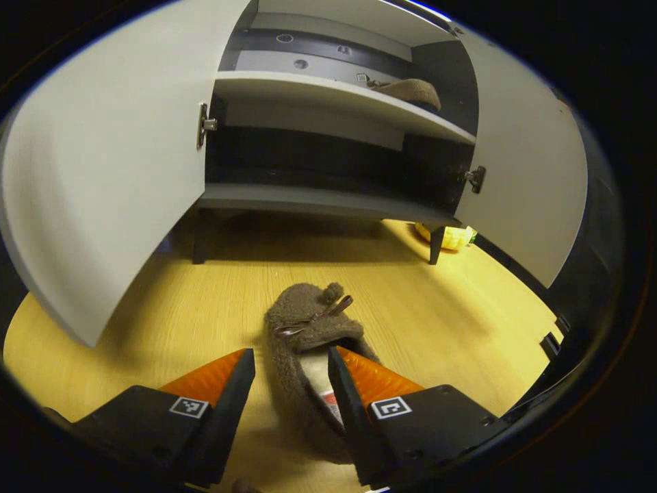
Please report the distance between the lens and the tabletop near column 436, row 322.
29.0cm
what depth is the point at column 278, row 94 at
28.4cm
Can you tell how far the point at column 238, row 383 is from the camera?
8.6cm
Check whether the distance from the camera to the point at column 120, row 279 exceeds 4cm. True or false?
true
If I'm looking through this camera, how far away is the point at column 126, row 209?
8.1cm
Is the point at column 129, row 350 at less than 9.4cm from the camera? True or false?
false
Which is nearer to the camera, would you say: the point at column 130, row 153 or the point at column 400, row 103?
the point at column 130, row 153
